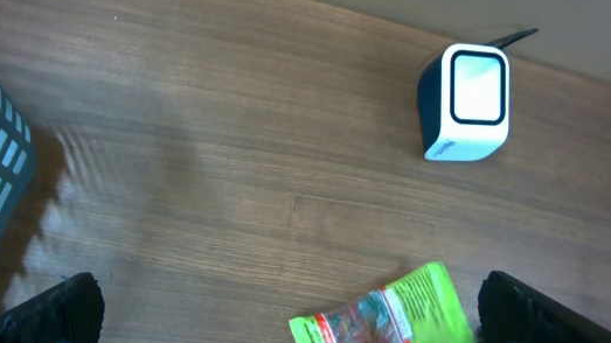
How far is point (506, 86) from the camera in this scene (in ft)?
1.46

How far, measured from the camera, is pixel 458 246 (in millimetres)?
454

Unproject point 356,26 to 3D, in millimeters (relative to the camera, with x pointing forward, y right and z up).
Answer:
(523, 71, 202)

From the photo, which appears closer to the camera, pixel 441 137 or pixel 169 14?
pixel 441 137

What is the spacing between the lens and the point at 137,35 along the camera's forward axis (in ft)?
1.46

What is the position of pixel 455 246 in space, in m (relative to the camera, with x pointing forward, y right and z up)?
(0.453, 0.175, -0.088)

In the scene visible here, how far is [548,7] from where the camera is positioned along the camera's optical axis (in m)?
0.48

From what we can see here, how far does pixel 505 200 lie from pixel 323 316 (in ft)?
0.91

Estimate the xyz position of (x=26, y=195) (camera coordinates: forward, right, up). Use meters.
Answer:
(0.366, -0.279, -0.024)

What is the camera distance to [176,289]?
1.219ft

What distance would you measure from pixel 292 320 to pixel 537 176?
1.225 feet

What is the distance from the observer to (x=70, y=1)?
441 millimetres

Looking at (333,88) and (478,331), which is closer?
(478,331)

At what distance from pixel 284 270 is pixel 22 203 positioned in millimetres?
271

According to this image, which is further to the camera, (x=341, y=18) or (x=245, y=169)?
(x=341, y=18)

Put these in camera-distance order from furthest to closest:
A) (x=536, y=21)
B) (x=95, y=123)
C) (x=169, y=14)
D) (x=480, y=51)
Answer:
(x=536, y=21) → (x=169, y=14) → (x=480, y=51) → (x=95, y=123)

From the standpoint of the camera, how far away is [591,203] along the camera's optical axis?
0.52 m

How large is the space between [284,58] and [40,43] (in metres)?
0.28

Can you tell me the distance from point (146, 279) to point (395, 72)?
39.3 centimetres

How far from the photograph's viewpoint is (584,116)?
0.56 m

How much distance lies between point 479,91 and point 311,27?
0.747ft

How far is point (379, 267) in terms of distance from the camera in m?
0.42

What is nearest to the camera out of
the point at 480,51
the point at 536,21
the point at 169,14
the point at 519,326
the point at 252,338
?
the point at 519,326
